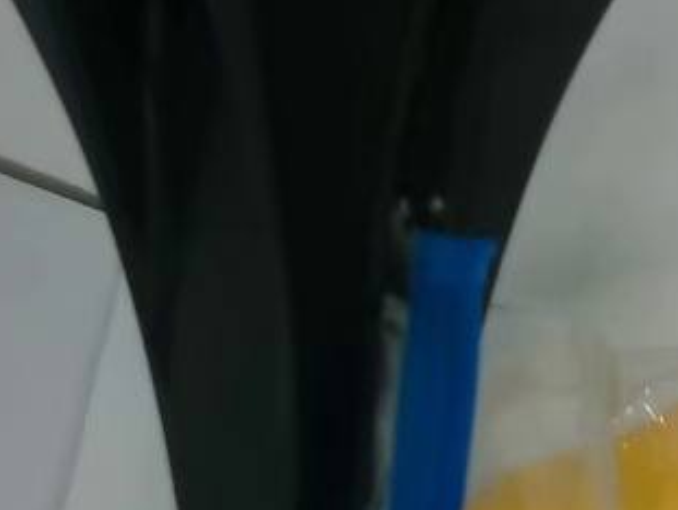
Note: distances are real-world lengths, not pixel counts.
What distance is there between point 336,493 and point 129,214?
0.04 meters

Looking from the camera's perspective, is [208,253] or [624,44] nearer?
[208,253]

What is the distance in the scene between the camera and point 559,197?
389 millimetres

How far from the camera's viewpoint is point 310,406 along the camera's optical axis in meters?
0.16

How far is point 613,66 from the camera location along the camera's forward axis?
387 millimetres

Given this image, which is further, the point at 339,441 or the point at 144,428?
the point at 144,428

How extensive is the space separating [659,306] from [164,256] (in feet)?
0.67

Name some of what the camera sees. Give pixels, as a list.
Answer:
- strip (434, 443)

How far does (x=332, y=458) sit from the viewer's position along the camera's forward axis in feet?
0.54

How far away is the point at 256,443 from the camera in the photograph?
0.16 meters

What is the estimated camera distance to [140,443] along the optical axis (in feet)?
1.74

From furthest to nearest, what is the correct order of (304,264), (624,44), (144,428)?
(144,428) → (624,44) → (304,264)

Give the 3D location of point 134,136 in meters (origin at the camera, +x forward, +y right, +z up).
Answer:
(0.161, -0.025, 0.014)

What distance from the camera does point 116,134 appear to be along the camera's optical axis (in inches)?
6.31

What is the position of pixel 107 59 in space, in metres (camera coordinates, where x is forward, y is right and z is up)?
(0.155, -0.027, 0.022)

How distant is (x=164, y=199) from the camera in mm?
162

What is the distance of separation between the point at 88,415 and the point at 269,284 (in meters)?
0.44

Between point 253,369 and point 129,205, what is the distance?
0.085ft
